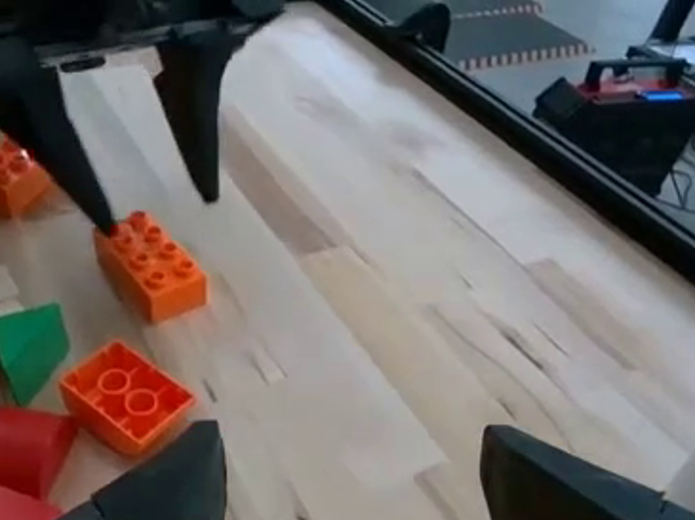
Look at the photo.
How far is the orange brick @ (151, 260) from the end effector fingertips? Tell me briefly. 9.1 in.
